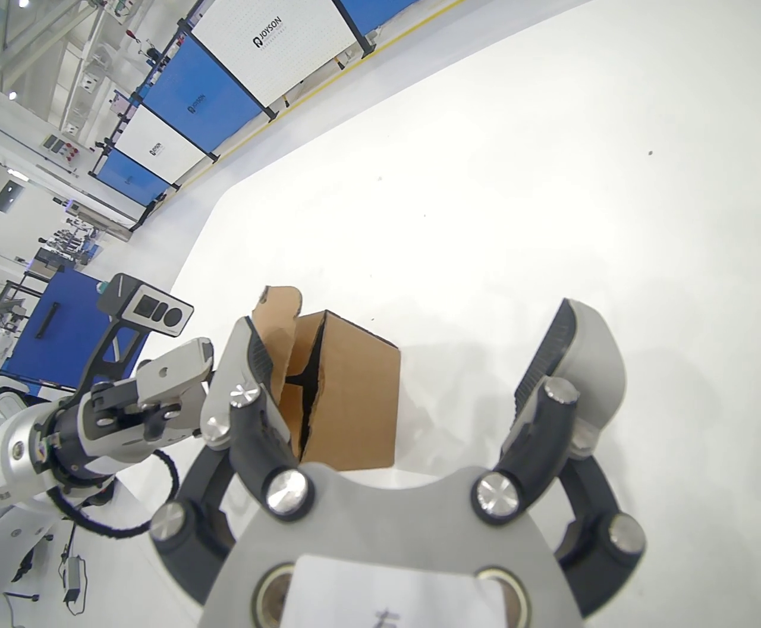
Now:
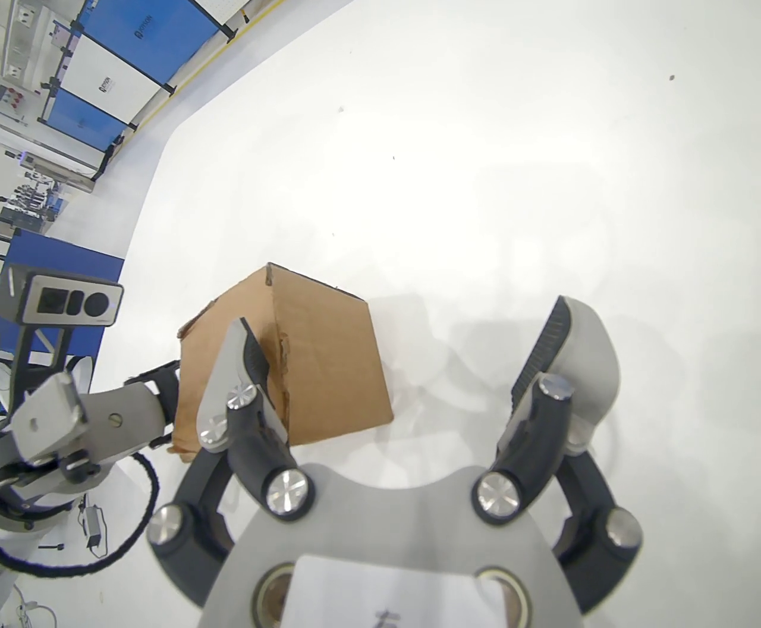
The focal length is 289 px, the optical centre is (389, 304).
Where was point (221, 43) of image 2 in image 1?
[263, 122]
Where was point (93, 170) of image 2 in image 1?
[132, 222]
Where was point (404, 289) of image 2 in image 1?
[429, 339]
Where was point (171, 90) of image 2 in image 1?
[215, 158]
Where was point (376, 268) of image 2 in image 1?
[404, 320]
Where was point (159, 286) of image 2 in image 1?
[196, 329]
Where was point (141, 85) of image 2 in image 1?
[188, 152]
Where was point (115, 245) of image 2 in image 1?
hidden
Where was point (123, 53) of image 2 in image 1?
[175, 124]
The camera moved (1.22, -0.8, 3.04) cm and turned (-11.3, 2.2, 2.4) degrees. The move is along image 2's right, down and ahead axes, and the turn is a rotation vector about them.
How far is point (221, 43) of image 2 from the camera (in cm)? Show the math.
In image 1: (263, 122)
Lens distortion: too large to triangulate
Depth by eye ≈ 300.5 cm
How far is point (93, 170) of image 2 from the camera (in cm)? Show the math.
In image 1: (132, 222)
Lens distortion: too large to triangulate
Depth by eye ≈ 388.4 cm
